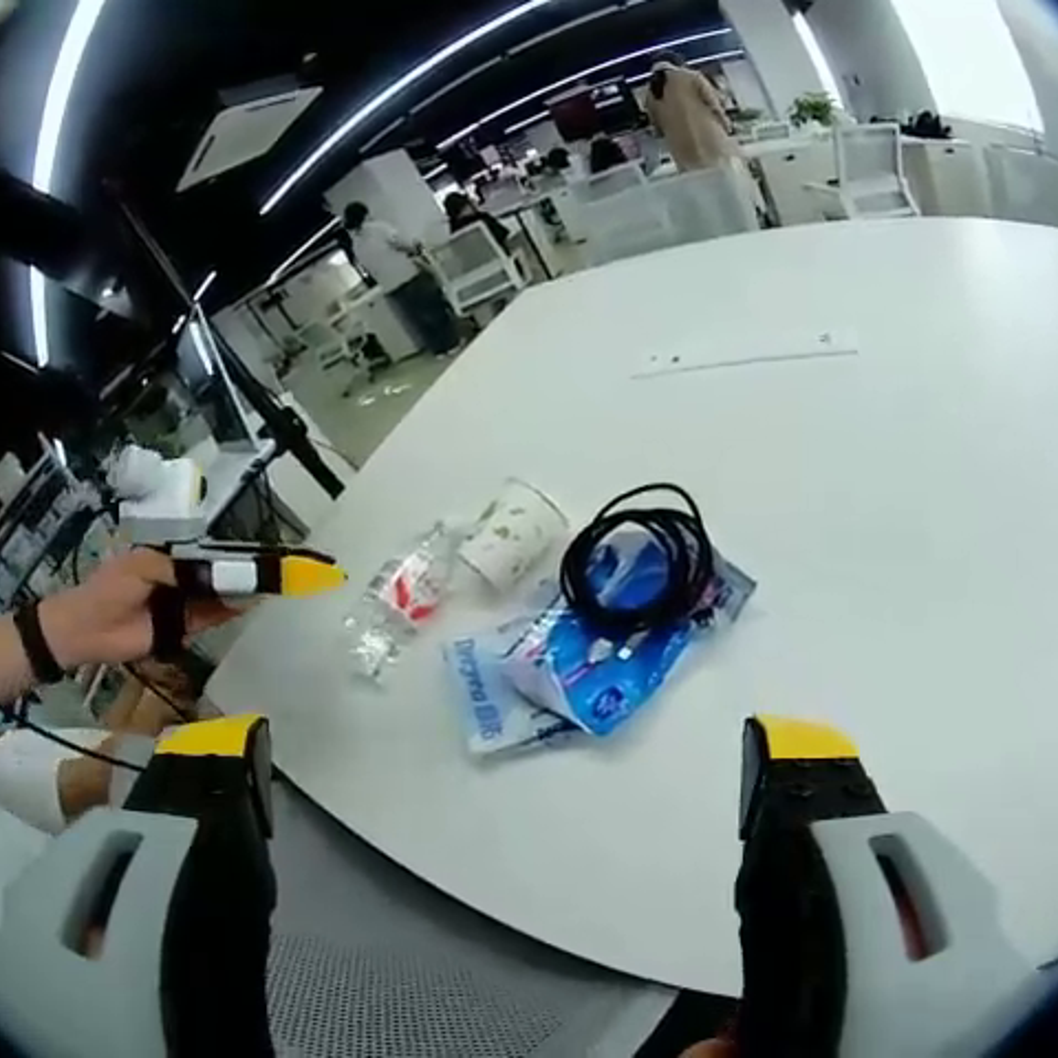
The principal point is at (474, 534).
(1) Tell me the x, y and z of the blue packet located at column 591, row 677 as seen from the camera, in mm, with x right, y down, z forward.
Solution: [61, 100, 273]
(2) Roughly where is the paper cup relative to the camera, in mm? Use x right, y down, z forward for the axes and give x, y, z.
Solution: [24, 6, 372]
